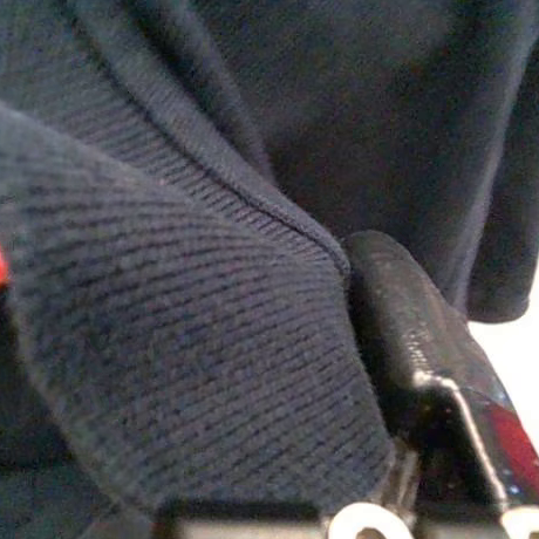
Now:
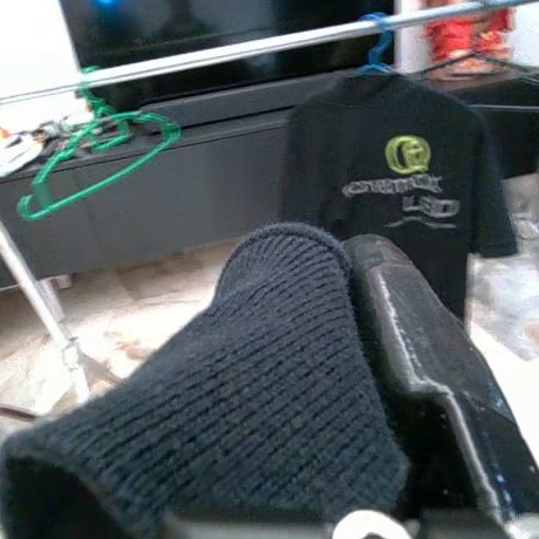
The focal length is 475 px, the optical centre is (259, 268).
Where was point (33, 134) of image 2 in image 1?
out of view
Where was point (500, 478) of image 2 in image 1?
on the gripper
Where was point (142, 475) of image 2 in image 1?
on the gripper
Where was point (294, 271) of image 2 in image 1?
moved
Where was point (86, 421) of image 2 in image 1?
on the gripper
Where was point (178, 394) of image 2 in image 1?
moved
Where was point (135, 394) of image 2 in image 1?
on the gripper
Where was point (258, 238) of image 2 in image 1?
moved
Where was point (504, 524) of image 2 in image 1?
on the gripper
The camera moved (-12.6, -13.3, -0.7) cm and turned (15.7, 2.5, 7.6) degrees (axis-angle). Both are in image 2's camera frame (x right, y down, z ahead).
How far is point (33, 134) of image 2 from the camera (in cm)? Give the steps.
In image 1: out of view, so can't triangulate
Estimated depth ≈ 145.6 cm
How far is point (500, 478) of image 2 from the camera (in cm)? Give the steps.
In image 1: it moves with the camera, so can't triangulate
Estimated depth ≈ 7.2 cm
